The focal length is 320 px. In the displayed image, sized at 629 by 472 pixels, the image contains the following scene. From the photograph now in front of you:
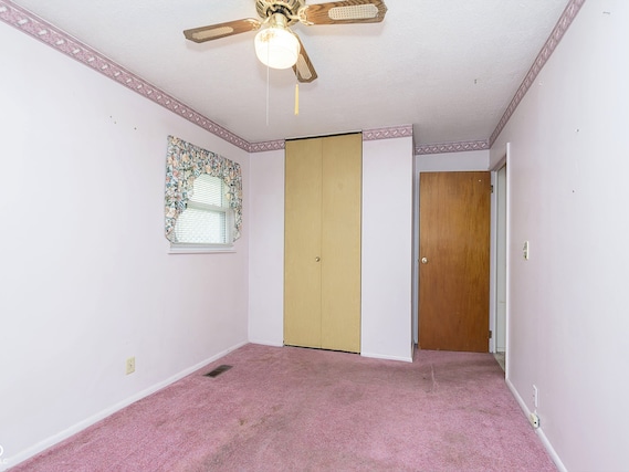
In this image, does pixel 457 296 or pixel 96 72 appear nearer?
pixel 96 72

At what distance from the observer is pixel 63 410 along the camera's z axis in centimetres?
184

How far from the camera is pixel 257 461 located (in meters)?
1.68

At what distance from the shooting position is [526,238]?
2175 millimetres

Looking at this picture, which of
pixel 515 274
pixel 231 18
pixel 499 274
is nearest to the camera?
pixel 231 18

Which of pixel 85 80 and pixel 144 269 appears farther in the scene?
pixel 144 269

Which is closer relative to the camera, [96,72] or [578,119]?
[578,119]

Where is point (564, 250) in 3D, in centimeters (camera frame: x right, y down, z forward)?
(126, 7, 159)

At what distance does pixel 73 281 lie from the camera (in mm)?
1907

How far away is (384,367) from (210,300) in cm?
178

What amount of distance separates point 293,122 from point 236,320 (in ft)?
7.21

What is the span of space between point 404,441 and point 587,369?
103 centimetres

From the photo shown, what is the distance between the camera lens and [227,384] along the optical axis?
261 cm

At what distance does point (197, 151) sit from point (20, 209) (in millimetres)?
1466

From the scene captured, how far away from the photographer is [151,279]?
2461 millimetres

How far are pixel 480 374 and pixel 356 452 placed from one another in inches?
64.7

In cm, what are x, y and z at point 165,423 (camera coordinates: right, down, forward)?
(-95, 119, 203)

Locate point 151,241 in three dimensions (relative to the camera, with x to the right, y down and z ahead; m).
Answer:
(-1.25, 0.04, 2.46)

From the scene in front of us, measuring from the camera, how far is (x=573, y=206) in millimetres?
1503

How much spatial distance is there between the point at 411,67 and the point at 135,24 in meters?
1.69

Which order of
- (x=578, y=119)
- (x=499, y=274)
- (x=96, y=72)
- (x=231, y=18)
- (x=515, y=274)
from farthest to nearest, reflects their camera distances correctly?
(x=499, y=274) → (x=515, y=274) → (x=96, y=72) → (x=231, y=18) → (x=578, y=119)

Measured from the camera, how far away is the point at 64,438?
1831 mm

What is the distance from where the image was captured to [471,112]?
282 centimetres
